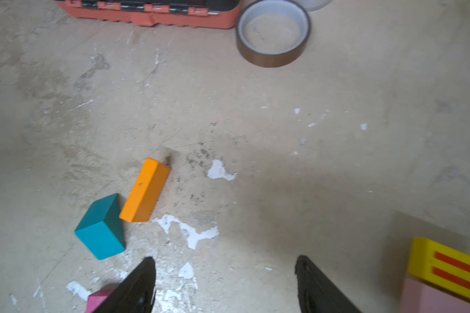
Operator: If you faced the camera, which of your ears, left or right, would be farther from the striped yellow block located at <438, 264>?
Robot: right
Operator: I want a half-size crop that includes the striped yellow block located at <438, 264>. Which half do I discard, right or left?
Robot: left
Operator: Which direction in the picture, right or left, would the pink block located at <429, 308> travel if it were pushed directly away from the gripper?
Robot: right
